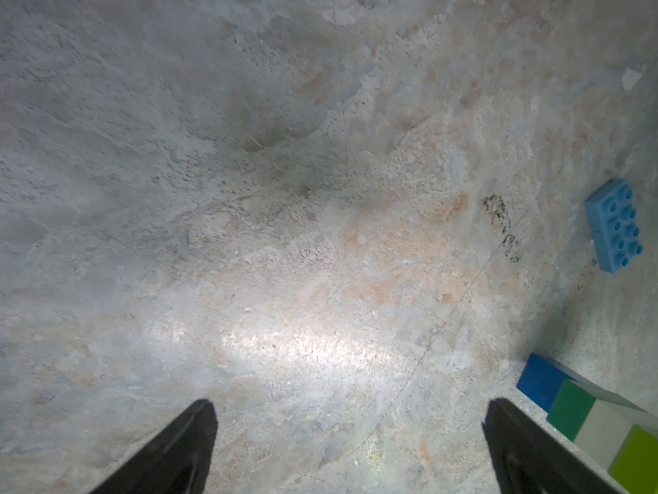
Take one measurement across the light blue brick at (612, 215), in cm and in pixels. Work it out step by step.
Physical size ≈ 6.7 cm
Opposite edges: (605, 184), (625, 266)
Size in the image = √((625 - 605)² + (266 - 184)²) = 84 px
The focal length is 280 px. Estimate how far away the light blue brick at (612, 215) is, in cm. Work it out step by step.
Depth = focal length · physical size / size in the image = 280 · 6.7 / 84 = 22.3 cm
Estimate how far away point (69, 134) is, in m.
0.126
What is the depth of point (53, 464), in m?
0.153
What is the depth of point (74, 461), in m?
0.156
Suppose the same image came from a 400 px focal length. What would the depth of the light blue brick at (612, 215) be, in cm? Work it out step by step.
Depth = focal length · physical size / size in the image = 400 · 6.7 / 84 = 31.9 cm
